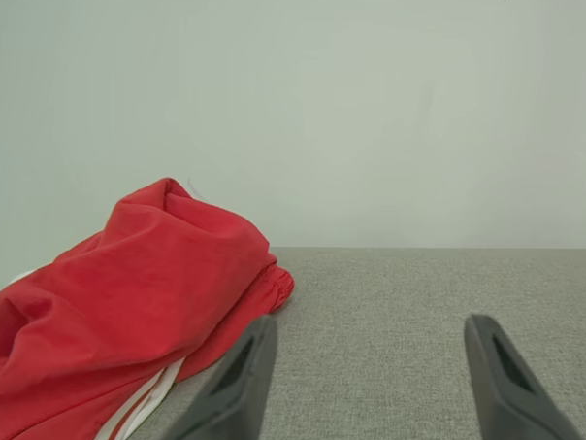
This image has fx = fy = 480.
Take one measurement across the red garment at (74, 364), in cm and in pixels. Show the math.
True size ≈ 9.8 cm
Edges: (4, 288), (133, 429)
Size in the image = sqrt((133 - 4)^2 + (429 - 288)^2) = 191 px
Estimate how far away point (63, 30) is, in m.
0.56
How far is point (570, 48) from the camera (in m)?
0.53
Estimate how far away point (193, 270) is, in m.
0.27
